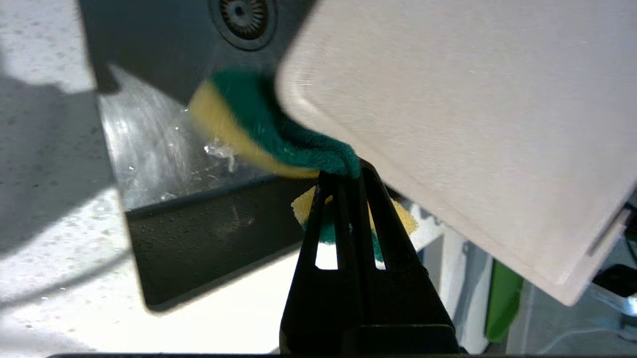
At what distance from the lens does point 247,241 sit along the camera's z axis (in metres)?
0.336
